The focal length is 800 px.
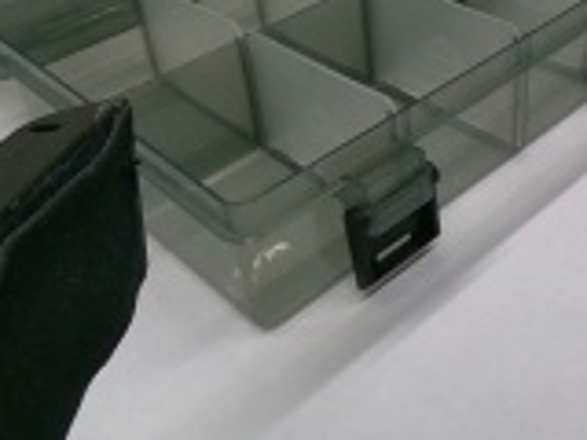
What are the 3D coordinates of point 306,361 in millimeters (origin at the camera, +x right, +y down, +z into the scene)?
(4, 32, 190)

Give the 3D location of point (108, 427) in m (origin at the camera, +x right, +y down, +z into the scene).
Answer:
(-0.039, 0.044, 0.186)

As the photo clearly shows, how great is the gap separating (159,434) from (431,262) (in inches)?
3.04

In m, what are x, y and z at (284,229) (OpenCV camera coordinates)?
(-0.001, 0.002, 0.181)

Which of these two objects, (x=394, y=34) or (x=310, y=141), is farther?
(x=394, y=34)

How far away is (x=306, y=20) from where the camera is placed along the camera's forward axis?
245 mm

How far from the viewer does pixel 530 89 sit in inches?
8.80

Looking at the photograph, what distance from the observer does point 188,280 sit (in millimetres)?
217

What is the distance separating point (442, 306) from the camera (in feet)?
0.64

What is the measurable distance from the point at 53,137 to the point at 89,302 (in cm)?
1.8

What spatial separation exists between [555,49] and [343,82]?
0.07 meters

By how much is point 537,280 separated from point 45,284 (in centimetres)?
14.5

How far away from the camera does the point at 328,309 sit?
7.94 inches

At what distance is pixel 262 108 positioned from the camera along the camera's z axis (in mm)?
243

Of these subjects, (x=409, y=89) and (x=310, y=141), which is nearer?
(x=310, y=141)

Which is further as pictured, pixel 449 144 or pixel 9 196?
pixel 449 144

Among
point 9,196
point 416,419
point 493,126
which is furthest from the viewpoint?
point 493,126

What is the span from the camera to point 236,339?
199 millimetres

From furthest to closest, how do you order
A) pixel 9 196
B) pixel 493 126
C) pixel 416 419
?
pixel 493 126 → pixel 416 419 → pixel 9 196

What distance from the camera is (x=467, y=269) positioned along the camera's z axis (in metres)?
0.20

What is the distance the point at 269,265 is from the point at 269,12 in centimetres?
15.1

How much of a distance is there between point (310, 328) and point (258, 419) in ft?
0.09

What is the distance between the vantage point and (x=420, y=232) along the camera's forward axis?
20.6 cm
